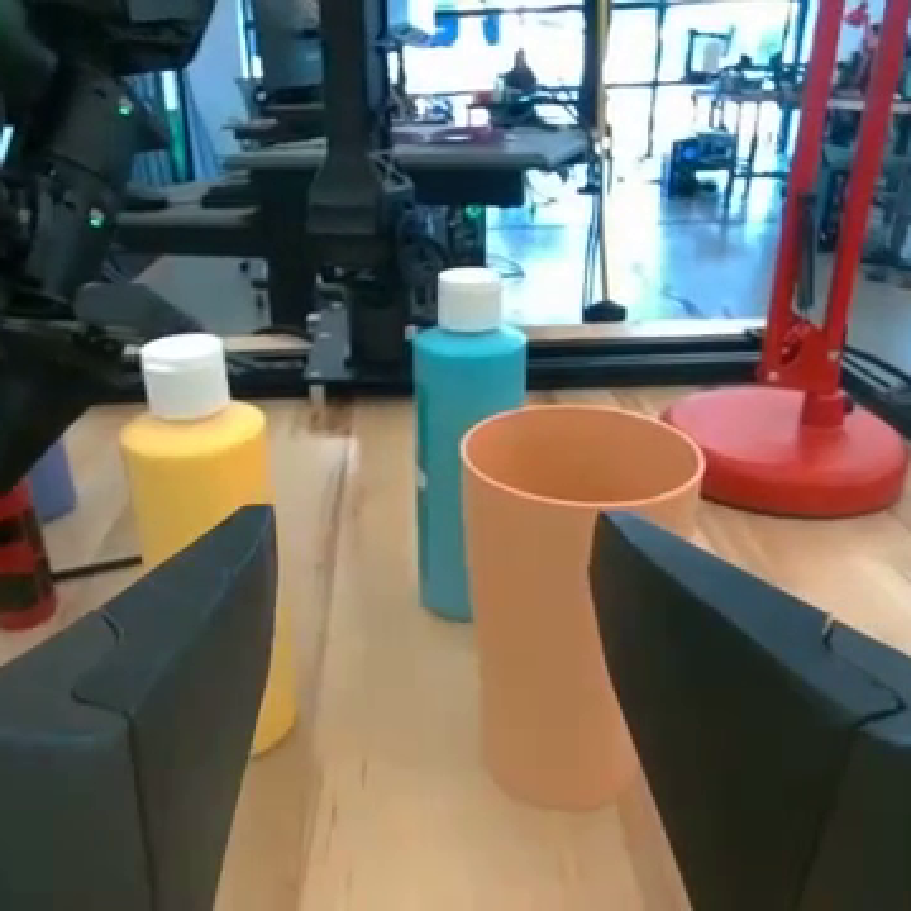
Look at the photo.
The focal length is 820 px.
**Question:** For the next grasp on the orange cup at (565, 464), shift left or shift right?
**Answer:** right

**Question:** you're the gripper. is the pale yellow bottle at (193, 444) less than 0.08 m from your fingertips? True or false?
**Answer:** False

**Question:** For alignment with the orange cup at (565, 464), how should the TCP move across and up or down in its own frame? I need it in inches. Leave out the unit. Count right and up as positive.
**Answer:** 2.3, -1.9

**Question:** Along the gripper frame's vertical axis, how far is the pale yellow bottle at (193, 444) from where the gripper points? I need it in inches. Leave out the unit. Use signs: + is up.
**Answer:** -1.3

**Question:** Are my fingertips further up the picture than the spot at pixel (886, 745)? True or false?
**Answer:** True

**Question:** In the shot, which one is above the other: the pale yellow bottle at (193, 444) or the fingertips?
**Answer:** The pale yellow bottle at (193, 444)

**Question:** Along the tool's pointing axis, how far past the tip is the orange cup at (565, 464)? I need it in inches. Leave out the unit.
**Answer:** 7.0

